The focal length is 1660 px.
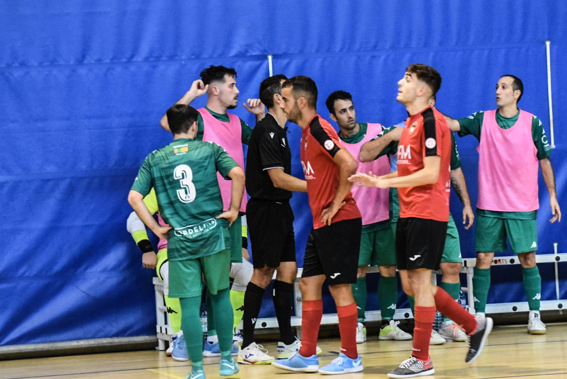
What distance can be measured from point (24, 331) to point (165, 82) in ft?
7.94

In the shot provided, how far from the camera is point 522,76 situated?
590 inches

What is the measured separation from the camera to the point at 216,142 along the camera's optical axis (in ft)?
43.4

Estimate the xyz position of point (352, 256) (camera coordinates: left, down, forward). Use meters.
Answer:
(-0.44, 0.42, 10.45)

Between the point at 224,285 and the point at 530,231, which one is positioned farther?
the point at 530,231

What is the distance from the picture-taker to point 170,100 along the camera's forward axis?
1421cm

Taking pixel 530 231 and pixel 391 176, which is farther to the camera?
pixel 530 231

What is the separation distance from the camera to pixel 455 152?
13716mm

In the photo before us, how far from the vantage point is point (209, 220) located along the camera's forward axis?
1017cm

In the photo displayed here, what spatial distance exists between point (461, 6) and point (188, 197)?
5.49 meters

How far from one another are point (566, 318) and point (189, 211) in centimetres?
621

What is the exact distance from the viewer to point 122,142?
14107 mm

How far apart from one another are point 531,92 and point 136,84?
3597 millimetres

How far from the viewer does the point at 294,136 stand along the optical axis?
14.4 m

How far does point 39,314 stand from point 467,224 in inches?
149

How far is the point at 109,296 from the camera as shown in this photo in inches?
553

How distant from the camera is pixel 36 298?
13.9 m

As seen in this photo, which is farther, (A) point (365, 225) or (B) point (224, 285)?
(A) point (365, 225)

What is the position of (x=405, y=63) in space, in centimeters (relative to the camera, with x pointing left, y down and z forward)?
(-109, -112, 1477)

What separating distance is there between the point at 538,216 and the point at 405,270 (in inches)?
196

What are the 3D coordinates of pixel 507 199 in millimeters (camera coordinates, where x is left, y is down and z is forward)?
(-1903, 84, 14063)
